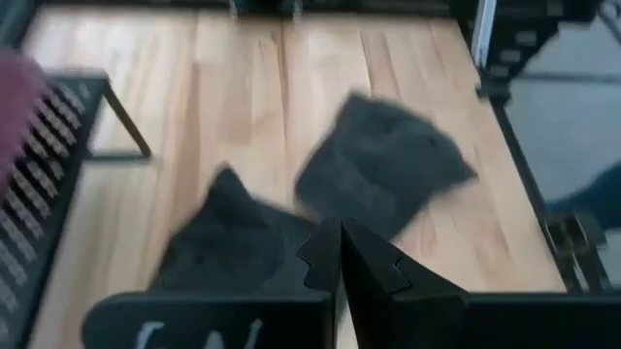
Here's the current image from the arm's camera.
Is it more than 28 centimeters from the camera to the point at (403, 158)? Write 1 for yes and 0 for no.

1

Please tell me the depth of the point at (502, 100) as seen from the camera. Roughly is fine.

Approximately 51 centimeters.

Camera-to-point at (534, 267) range? Roughly is fine.

Approximately 39 centimeters.

